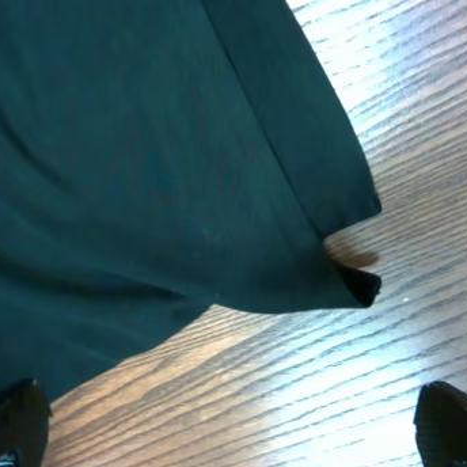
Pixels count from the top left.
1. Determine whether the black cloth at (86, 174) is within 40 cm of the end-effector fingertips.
Yes.
